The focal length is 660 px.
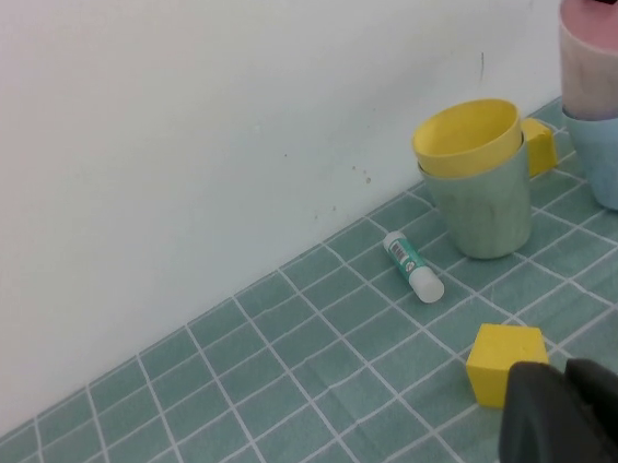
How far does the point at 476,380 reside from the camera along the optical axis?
0.406m

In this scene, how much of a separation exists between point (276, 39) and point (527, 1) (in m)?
0.263

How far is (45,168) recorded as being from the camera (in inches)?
19.96

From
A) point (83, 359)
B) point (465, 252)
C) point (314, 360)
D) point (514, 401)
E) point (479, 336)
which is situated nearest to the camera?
point (514, 401)

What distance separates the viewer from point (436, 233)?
594mm

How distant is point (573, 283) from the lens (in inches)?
18.88

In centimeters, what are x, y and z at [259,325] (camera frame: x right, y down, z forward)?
(-4.3, 8.2, 57.5)

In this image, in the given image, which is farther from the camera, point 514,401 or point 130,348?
point 130,348

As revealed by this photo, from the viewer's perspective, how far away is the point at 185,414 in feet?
1.689

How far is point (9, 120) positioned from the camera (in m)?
0.483

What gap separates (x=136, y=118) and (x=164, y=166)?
0.153ft

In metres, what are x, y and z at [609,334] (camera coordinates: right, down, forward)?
(0.192, 0.066, 0.431)

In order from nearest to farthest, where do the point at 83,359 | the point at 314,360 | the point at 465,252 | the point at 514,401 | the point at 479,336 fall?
1. the point at 514,401
2. the point at 479,336
3. the point at 314,360
4. the point at 465,252
5. the point at 83,359

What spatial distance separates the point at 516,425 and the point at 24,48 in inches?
18.04

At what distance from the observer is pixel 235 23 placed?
0.529 meters

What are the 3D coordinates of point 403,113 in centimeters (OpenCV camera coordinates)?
(8.9, -11.2, 63.4)

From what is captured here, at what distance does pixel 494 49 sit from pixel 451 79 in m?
0.054

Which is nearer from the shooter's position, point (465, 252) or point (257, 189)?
point (465, 252)

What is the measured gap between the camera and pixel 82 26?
1.576 feet

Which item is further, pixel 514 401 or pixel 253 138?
pixel 253 138

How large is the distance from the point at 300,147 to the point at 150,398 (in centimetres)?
25.1

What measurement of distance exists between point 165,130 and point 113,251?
0.368ft

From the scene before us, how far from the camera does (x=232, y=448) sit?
46.7cm
